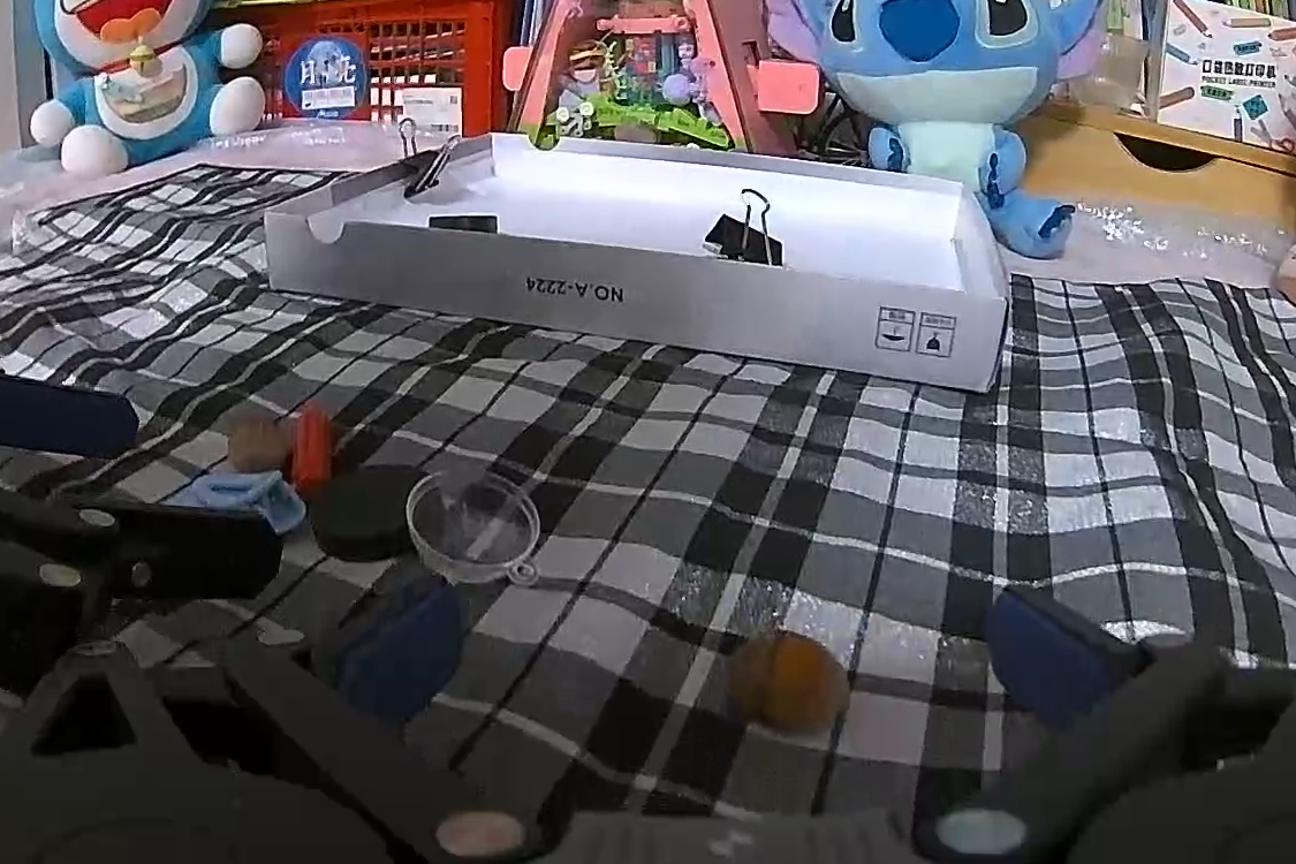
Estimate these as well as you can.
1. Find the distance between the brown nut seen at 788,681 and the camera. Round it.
15 cm
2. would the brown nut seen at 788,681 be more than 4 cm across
no
